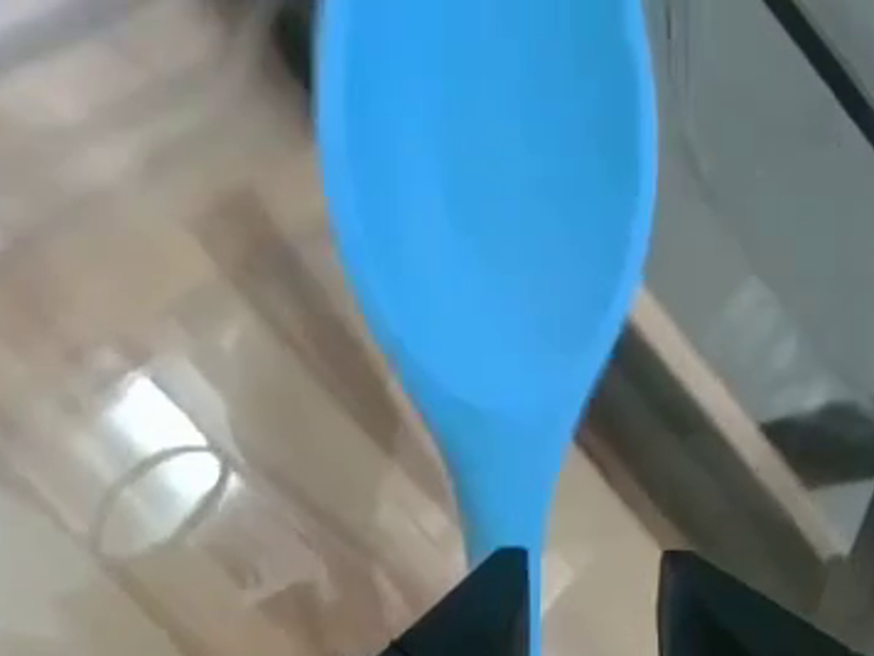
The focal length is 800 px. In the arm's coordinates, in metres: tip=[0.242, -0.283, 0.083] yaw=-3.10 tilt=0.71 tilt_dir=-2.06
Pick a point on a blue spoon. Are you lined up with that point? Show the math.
Blue spoon: at (484, 222)
Going straight down, the gripper lands at: (408, 606)
Error right in the picture: about -0.016 m (as if seen from straight overhead; perspective puts the point's pixel right of the landing spot)
Error up in the picture: about 0.054 m
Picture right, in the arm's axes = (cos(yaw), sin(yaw)) = (cos(-3.10), sin(-3.10)) = (-0.999, -0.042)
Picture up, in the arm's axes = (-sin(yaw), cos(yaw)) = (0.042, -0.999)
Move = error right * picture right + error up * picture up = -0.016 * (-0.999, -0.042) + 0.054 * (0.042, -0.999) = (0.018, -0.053) m
Goal = tip + move = (0.242, -0.283) + (0.018, -0.053) = (0.260, -0.336) m
Length of the move = sqrt(0.018^2 + (-0.053)^2) = 0.056 m
Lined up (within 0.02 m)? 0.056 >= 0.02, so no
